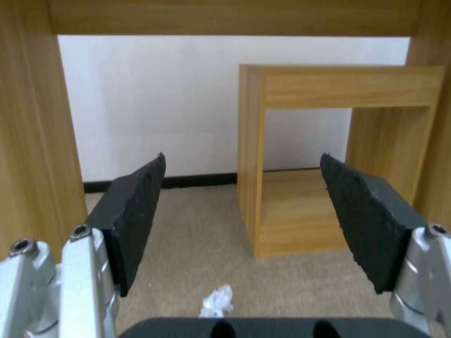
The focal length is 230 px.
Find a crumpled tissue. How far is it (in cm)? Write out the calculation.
Pixel: (217, 300)
Edge pixels: (203, 301), (232, 301)
Size in pixels = 232 - 203 = 29 px
Real size ≈ 7.4 cm
Distance from the camera = focal length * real size / size in pixels = 230 * 7.4 / 29 = 58.7 cm
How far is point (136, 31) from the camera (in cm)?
74.4
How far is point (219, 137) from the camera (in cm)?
113.7
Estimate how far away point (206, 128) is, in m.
1.119
